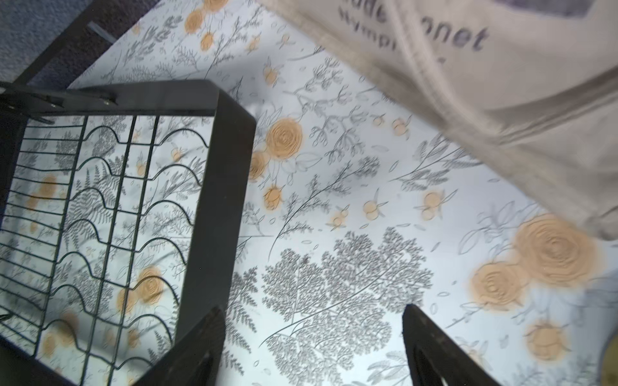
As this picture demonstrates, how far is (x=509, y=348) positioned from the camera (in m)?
0.146

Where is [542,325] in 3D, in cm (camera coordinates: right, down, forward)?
(15.2, 8.1, 14.2)

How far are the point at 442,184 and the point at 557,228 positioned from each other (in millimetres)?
74

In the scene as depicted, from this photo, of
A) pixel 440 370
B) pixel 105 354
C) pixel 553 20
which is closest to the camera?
pixel 440 370

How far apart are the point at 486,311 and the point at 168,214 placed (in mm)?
306

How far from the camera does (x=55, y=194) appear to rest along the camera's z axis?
0.314 m

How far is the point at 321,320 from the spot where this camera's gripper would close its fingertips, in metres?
0.103

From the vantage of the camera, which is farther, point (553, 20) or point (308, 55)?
point (308, 55)

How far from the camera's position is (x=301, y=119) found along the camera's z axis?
0.213 metres

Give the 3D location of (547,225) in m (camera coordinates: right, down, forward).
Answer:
(0.161, 0.020, 0.148)

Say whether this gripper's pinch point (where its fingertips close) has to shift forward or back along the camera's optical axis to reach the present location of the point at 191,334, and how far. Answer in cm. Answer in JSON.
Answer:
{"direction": "back", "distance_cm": 1.9}

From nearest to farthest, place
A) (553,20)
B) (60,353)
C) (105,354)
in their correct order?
(553,20)
(105,354)
(60,353)

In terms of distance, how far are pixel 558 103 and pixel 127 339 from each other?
41.2 cm

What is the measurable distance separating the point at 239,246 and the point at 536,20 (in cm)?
24.7

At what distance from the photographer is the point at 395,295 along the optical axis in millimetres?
170

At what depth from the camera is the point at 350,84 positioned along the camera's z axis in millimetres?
202

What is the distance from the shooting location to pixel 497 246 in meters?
0.155

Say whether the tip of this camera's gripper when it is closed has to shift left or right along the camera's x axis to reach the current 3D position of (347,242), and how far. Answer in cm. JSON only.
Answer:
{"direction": "right", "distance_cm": 3.0}

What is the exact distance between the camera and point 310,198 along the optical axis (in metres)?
0.201

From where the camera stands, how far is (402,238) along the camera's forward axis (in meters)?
0.174

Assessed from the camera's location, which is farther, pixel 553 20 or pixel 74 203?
pixel 74 203

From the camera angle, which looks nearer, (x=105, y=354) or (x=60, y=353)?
(x=105, y=354)

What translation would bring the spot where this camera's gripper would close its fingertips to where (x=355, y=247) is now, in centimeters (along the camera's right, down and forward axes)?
(3.6, -0.8, 8.8)

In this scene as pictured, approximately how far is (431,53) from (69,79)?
53.1cm

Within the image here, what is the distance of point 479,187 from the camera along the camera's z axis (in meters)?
0.162

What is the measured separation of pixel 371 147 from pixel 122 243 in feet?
1.002

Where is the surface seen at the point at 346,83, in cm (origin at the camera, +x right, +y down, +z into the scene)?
(3.3, -9.7, 20.3)
